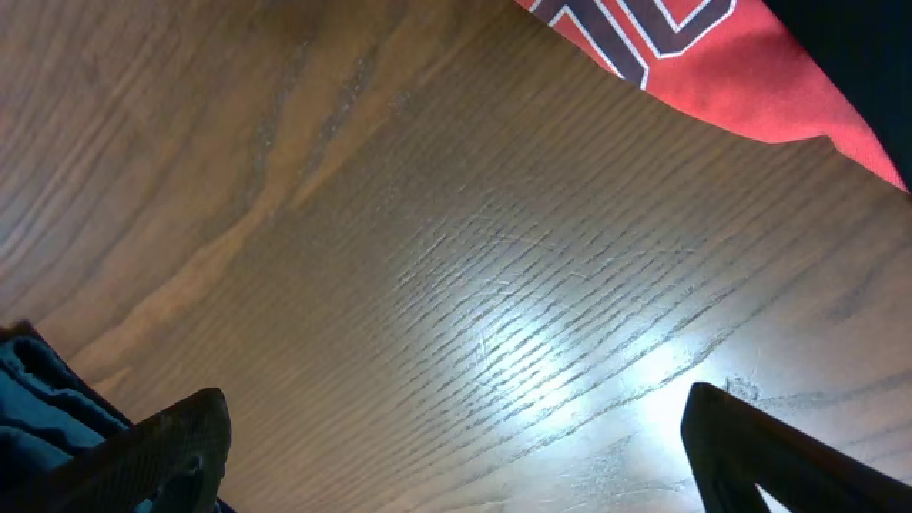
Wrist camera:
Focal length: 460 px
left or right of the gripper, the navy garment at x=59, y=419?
Should be left.

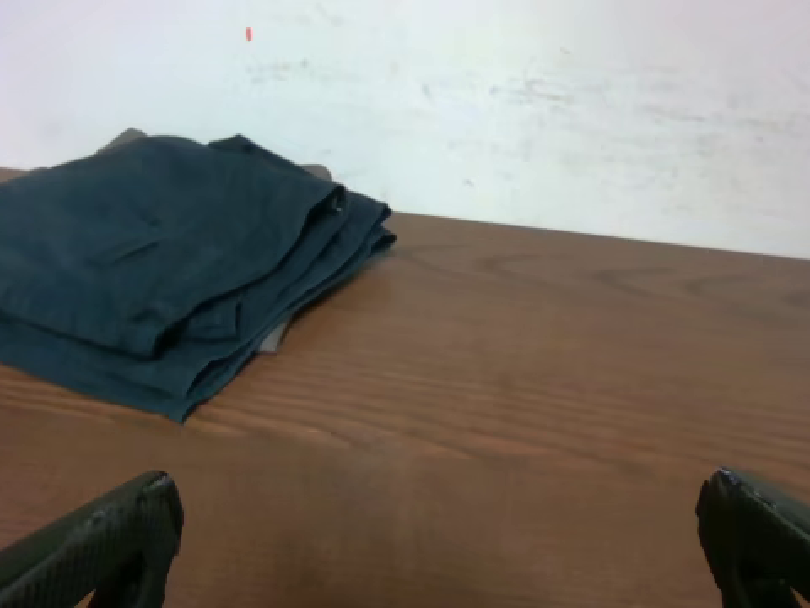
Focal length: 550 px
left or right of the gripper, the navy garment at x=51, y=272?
Should be left.

